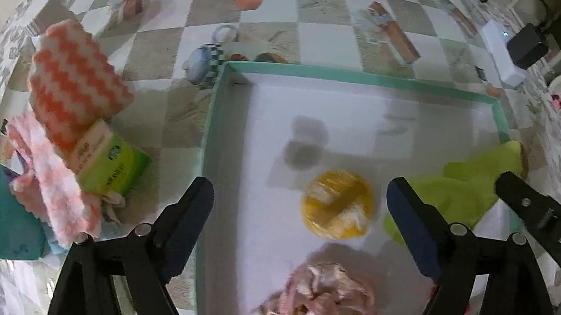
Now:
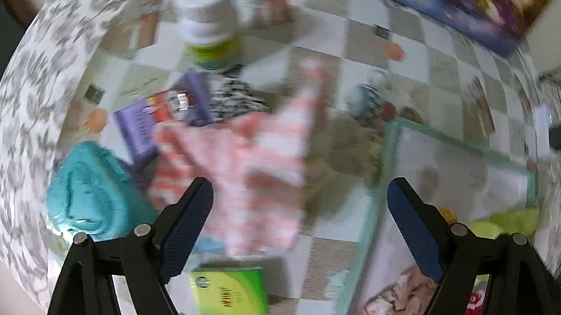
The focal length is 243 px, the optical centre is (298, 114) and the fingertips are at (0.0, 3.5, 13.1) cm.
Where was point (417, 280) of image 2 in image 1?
[303, 286]
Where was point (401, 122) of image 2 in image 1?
[234, 67]
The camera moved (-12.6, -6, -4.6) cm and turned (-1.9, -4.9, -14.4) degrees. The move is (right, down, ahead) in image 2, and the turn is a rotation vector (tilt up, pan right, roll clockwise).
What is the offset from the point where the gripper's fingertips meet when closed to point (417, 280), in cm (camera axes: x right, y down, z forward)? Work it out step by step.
Same point in image 1: (303, 286)
Lens distortion: too large to triangulate
Estimated depth ~ 17.1 cm
Right of the camera ~ 11.4 cm
Down from the camera ~ 15.9 cm
Offset = (right, down, depth) - fingertips = (11.4, 15.9, 17.1) - (0.0, 3.5, 13.1) = (11.4, 12.4, 4.0) cm
Between the fingers? no
